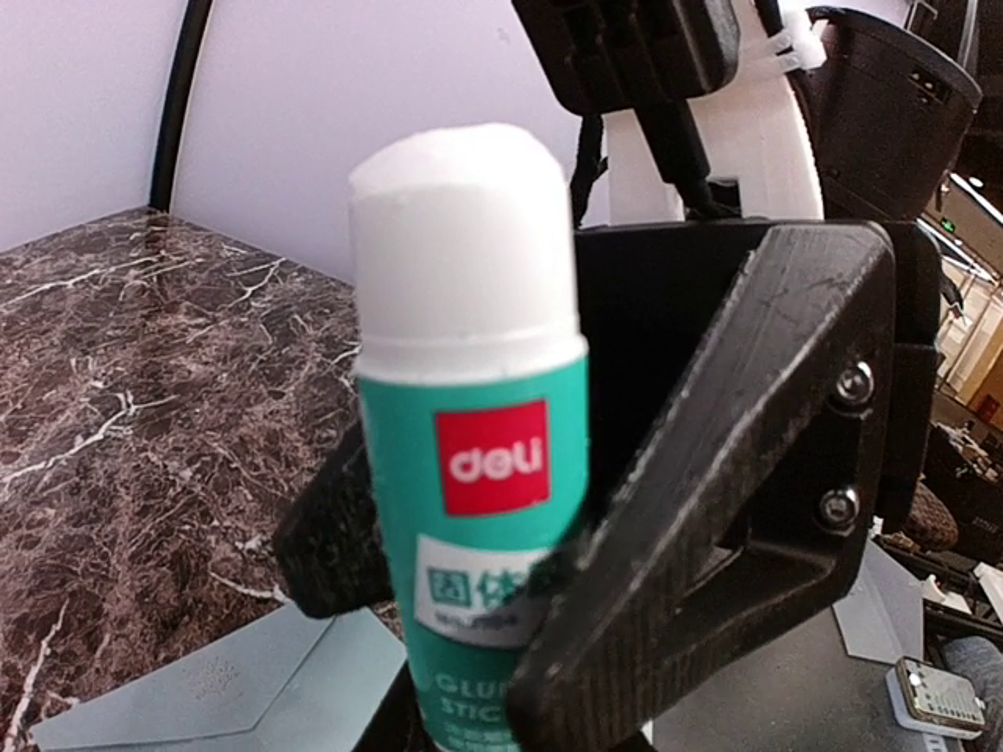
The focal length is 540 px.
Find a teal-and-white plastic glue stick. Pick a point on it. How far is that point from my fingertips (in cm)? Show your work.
Where the fingertips would meet: at (501, 663), depth ≈ 9.2 cm
Teal-and-white plastic glue stick: at (472, 375), depth ≈ 4.6 cm
Ahead = object depth − fingertip depth = 4.6 − 9.2 = -4.6 cm
Right of the fingertips ≈ -0.4 cm
Down from the fingertips ≈ -5.4 cm
Total distance = √(ahead² + right² + down²) = √((-4.6)² + (-0.4)² + (-5.4)²) = 7.1 cm
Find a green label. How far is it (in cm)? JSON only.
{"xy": [478, 466], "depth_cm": 4.8}
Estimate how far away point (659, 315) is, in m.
0.10
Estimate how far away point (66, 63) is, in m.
0.47
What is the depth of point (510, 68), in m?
0.63
